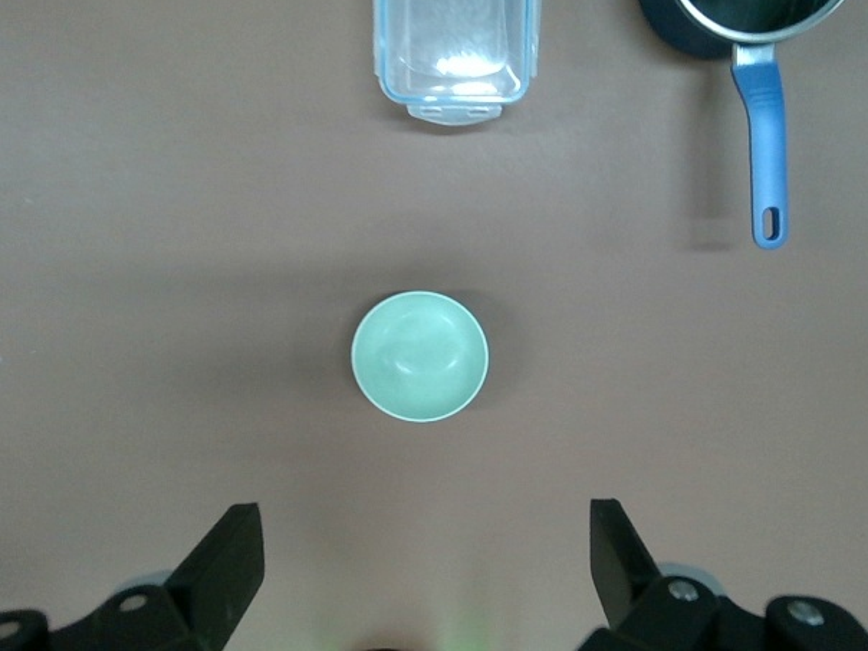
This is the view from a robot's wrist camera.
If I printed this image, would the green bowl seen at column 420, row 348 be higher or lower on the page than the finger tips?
In the image, the green bowl seen at column 420, row 348 appears higher than the finger tips.
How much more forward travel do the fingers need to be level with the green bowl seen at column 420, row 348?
To be level with the green bowl, the gripper must still advance 42.0 cm.
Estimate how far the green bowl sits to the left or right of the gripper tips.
Laterally, the green bowl lies away from the gripper tips by 3.0 cm to the left.
